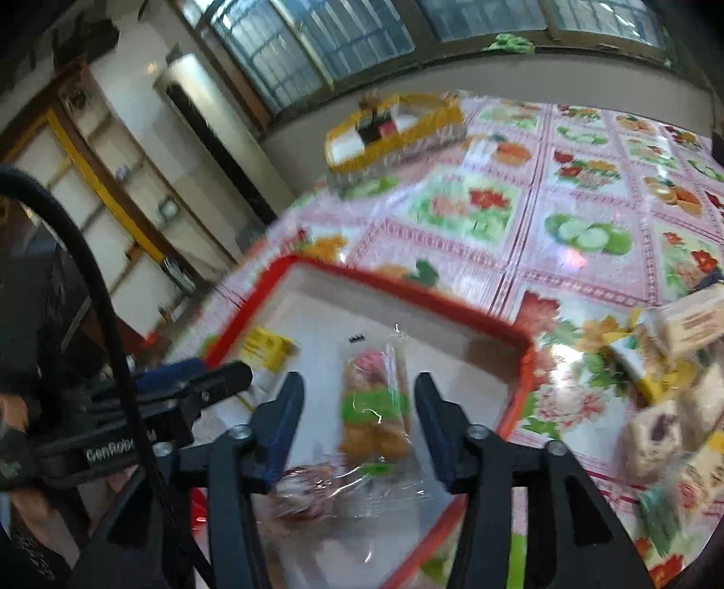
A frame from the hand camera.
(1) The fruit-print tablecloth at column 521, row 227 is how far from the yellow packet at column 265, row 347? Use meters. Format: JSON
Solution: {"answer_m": 0.23}
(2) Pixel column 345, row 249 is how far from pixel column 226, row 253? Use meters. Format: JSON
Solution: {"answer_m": 1.90}
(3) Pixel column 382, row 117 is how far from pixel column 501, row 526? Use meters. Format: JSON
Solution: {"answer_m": 0.41}
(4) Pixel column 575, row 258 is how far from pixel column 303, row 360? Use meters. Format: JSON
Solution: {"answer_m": 0.22}
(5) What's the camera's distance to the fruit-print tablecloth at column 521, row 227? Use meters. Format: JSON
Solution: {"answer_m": 0.21}
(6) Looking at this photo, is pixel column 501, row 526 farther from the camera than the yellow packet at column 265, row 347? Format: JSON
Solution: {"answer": false}
